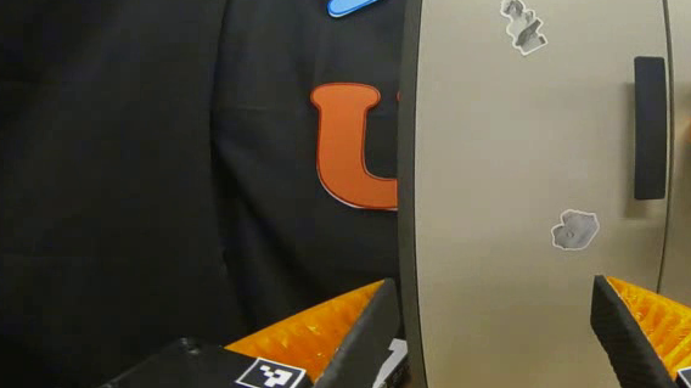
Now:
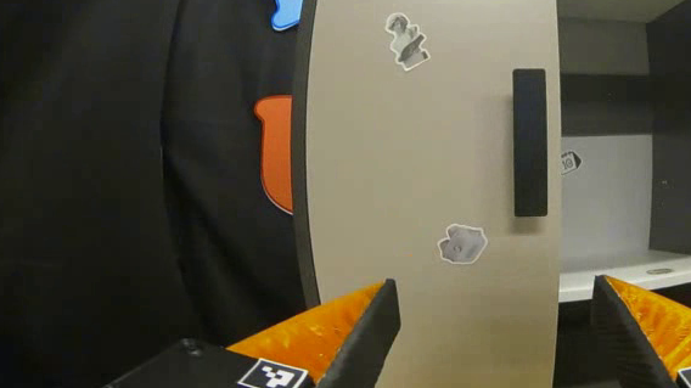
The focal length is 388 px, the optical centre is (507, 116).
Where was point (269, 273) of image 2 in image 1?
[321, 266]
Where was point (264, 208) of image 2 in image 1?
[320, 199]
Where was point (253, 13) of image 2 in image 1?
[308, 0]
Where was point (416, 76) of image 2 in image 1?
[534, 60]
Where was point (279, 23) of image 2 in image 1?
[336, 10]
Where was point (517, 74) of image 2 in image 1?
[638, 62]
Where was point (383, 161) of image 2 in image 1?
[500, 146]
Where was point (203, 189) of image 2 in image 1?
[253, 178]
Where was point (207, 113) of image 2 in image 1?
[259, 100]
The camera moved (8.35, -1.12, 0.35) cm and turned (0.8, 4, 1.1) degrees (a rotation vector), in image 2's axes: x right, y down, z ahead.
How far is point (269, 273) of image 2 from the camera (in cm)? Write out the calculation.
Match in image 1: (321, 266)
Lens distortion: too large to triangulate
Estimated depth ≈ 68.8 cm
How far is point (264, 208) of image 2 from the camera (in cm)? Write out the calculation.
Match in image 1: (320, 199)
Lens distortion: too large to triangulate
Estimated depth ≈ 70.6 cm
